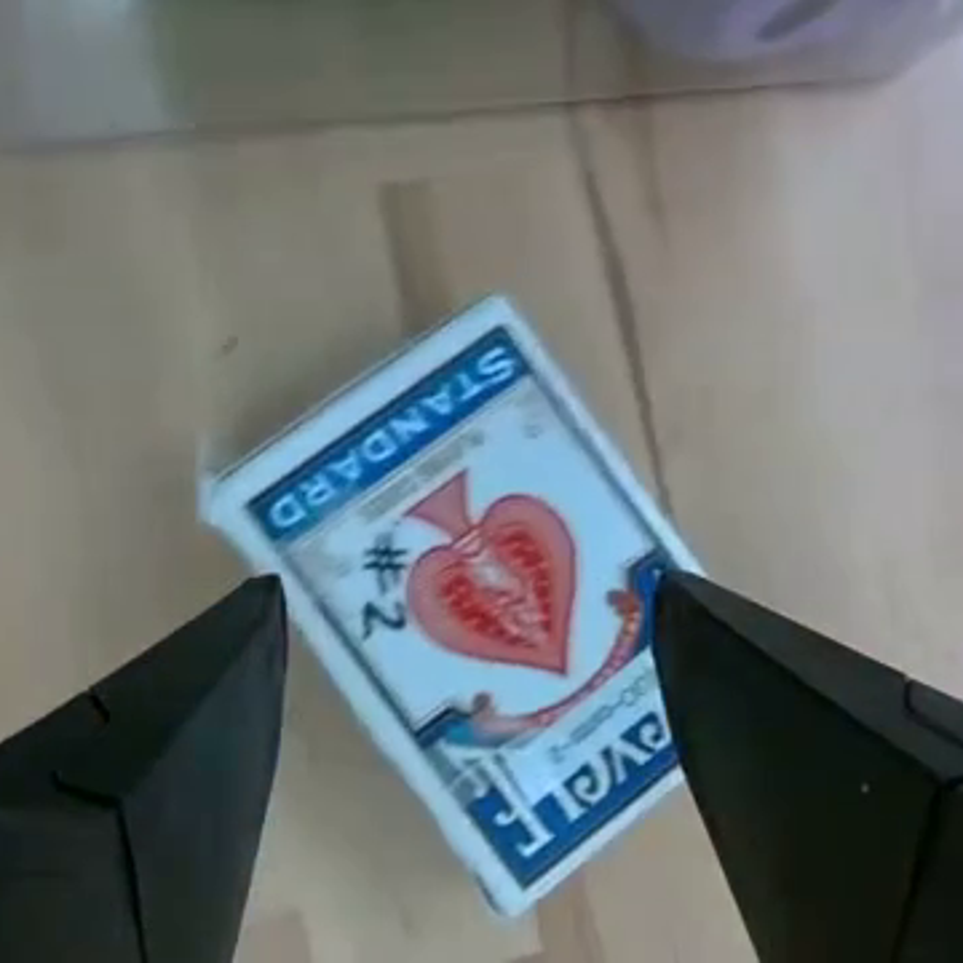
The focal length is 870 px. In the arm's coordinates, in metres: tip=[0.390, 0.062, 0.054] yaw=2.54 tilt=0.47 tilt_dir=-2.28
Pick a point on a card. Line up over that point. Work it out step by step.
Card: at (453, 522)
Spot straight below the gripper: (446, 603)
Error right in the image: about 0.001 m
Error up in the image: about 0.016 m
Image right, in the arm's axes = (cos(yaw), sin(yaw)) = (cos(2.54), sin(2.54)) = (-0.824, 0.566)
Image up, in the arm's axes = (-sin(yaw), cos(yaw)) = (-0.566, -0.824)
Move = error right * image right + error up * image up = 0.001 * (-0.824, 0.566) + 0.016 * (-0.566, -0.824) = (-0.010, -0.013) m
Goal = tip + move = (0.390, 0.062) + (-0.010, -0.013) = (0.380, 0.049) m
Length of the move = sqrt((-0.010)^2 + (-0.013)^2) = 0.016 m
Lined up already (within 0.02 m)? 0.016 < 0.02, so yes
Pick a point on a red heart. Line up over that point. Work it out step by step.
Red heart: at (496, 579)
Spot straight below the gripper: (446, 603)
Error right in the image: about 0.010 m
Error up in the image: about 0.005 m
Image right, in the arm's axes = (cos(yaw), sin(yaw)) = (cos(2.54), sin(2.54)) = (-0.824, 0.566)
Image up, in the arm's axes = (-sin(yaw), cos(yaw)) = (-0.566, -0.824)
Move = error right * image right + error up * image up = 0.010 * (-0.824, 0.566) + 0.005 * (-0.566, -0.824) = (-0.011, 0.002) m
Goal = tip + move = (0.390, 0.062) + (-0.011, 0.002) = (0.379, 0.064) m
Length of the move = sqrt((-0.011)^2 + 0.002^2) = 0.011 m
Lined up already (within 0.02 m)? 0.011 < 0.02, so yes
